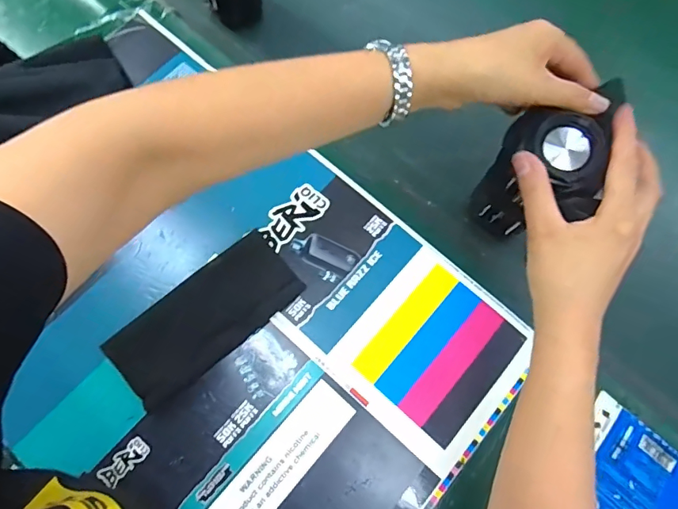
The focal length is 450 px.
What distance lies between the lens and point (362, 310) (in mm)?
422

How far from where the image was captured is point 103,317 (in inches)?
16.09

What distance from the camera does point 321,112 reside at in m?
0.299

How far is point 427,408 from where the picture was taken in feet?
1.303

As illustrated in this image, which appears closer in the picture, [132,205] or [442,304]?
[132,205]

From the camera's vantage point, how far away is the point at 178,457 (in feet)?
1.240

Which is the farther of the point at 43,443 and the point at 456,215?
the point at 456,215

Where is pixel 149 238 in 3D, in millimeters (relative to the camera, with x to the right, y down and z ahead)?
(-181, -15, 432)

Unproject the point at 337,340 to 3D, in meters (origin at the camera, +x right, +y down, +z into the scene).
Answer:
(-0.001, 0.078, 0.413)

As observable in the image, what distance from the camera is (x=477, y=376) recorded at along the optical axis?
0.405 m

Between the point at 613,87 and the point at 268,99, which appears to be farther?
the point at 613,87

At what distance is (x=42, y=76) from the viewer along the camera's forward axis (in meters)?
0.391

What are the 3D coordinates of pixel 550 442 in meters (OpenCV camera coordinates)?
(0.137, 0.122, 0.294)

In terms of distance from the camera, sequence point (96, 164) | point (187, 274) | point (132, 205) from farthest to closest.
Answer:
point (187, 274)
point (132, 205)
point (96, 164)

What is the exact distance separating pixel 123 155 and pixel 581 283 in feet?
0.970

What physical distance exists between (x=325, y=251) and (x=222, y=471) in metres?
0.210

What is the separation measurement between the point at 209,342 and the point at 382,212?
0.206m

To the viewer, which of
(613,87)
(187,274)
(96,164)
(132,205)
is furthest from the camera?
(187,274)

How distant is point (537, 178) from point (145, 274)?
0.345 meters

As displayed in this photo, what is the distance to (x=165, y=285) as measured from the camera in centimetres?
42.3

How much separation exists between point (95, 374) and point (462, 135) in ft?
1.416

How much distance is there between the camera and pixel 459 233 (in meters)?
0.453

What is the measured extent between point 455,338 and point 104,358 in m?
0.314
